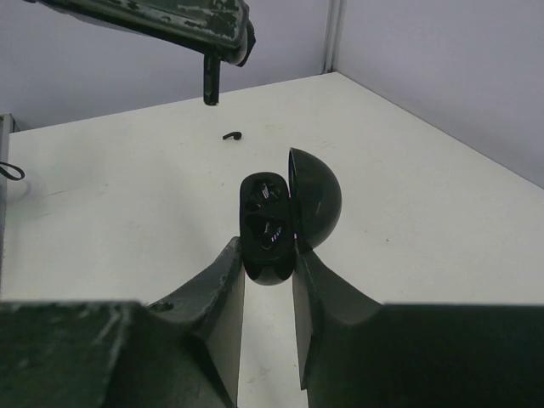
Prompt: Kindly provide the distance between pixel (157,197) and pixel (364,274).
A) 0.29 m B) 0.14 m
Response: A

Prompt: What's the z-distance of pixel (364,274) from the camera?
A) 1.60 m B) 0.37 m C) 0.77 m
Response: B

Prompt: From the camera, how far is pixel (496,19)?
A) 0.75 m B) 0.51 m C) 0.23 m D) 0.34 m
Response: B

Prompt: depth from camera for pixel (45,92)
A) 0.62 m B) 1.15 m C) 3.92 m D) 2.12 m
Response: A

